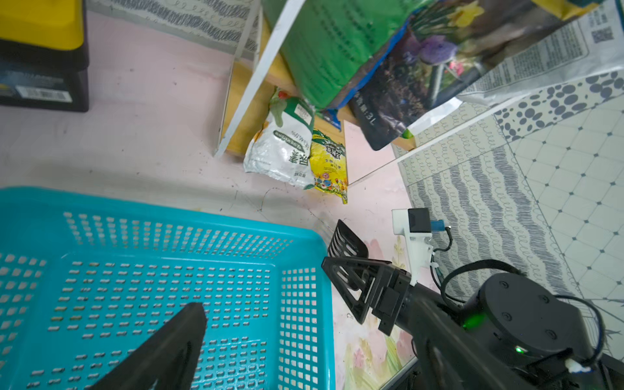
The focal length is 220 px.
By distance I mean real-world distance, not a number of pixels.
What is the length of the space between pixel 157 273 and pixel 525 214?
2.573ft

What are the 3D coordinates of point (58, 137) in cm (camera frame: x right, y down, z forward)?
(-33.1, -6.4, 28.9)

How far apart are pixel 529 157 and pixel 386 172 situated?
1.091 feet

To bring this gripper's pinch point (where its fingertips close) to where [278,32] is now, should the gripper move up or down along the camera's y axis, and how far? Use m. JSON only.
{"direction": "up", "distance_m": 0.186}

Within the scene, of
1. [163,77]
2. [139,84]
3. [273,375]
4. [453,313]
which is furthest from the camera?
[163,77]

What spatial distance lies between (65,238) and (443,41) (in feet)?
1.42

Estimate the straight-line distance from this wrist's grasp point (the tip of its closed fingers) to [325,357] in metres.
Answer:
0.24

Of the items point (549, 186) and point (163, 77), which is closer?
point (163, 77)

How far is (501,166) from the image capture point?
0.57m

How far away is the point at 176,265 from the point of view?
315 millimetres

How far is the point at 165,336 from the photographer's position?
2.84 inches

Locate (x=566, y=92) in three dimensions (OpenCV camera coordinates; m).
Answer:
(0.568, -0.200, 0.480)

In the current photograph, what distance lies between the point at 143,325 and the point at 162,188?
17.4 cm

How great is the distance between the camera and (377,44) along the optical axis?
186 mm

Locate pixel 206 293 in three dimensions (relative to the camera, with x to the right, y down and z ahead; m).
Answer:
(-0.149, 0.142, 0.321)

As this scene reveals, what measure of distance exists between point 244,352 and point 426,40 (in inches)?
17.10

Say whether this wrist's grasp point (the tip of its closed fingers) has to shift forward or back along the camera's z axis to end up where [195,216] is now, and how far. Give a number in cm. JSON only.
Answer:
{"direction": "forward", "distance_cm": 15.8}

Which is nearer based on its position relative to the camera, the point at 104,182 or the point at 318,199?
the point at 104,182

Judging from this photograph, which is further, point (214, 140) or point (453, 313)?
point (214, 140)

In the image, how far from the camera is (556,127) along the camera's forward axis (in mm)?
493

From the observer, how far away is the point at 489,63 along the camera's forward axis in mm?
196

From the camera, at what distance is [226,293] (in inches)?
13.21

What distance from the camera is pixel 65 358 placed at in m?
0.23

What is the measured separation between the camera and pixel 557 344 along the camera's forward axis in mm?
163

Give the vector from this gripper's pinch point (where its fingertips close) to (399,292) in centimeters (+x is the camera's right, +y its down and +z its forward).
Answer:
(10.2, 5.7, 15.0)

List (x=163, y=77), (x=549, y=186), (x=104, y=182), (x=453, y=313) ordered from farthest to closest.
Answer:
(x=549, y=186) > (x=163, y=77) > (x=104, y=182) > (x=453, y=313)

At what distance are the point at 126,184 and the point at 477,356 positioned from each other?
1.318ft
